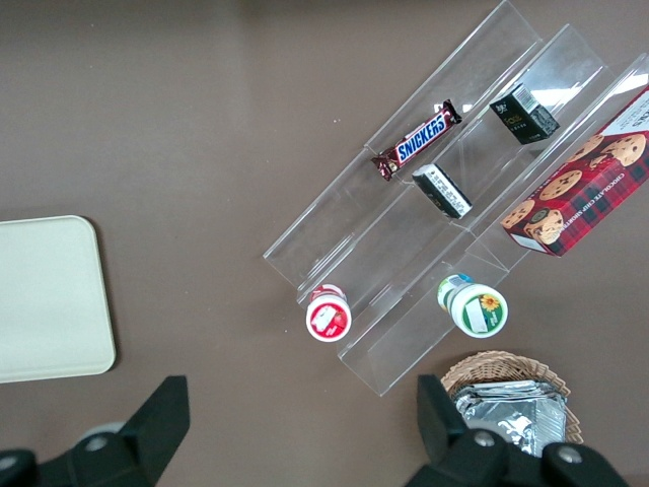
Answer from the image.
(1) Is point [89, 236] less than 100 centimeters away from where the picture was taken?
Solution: Yes
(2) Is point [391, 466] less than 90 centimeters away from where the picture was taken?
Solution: Yes
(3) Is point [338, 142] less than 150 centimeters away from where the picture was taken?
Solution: Yes
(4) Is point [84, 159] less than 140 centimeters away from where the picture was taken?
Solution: Yes
